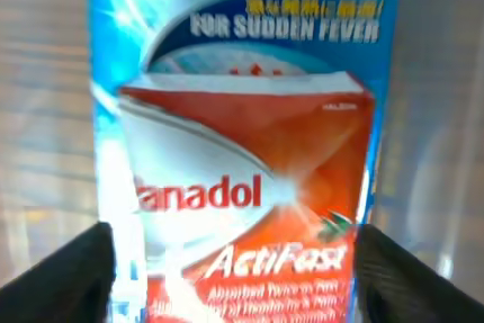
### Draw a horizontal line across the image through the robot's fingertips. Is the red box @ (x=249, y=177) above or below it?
In the image, the red box @ (x=249, y=177) is above the robot's fingertips.

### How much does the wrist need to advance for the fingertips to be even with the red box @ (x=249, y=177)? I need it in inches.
In the gripper's forward direction, the gap from the tips to the red box @ (x=249, y=177) measures 0.7 inches.

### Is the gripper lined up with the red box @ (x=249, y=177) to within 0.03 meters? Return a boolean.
True

